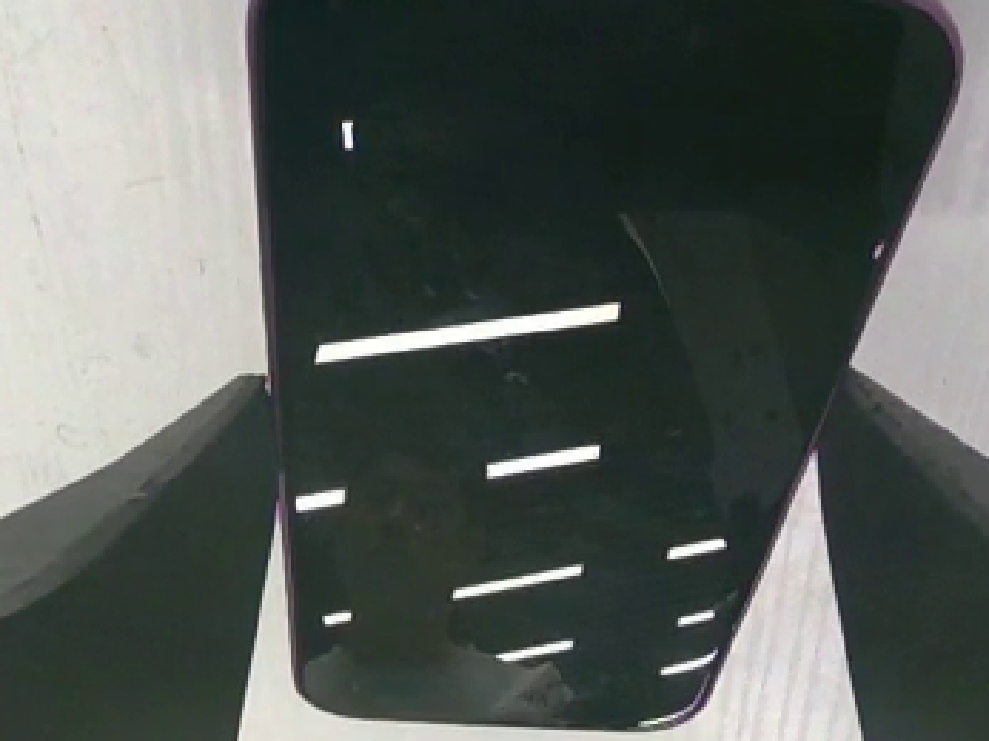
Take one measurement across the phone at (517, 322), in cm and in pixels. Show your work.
Actual span ≈ 7.1 cm
Edges: (265, 297), (849, 356)
Span in pixels = √((849 − 265)² + (356 − 297)²) = 587 px
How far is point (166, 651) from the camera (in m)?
0.102
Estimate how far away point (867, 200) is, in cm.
12.4
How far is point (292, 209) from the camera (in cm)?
12.3
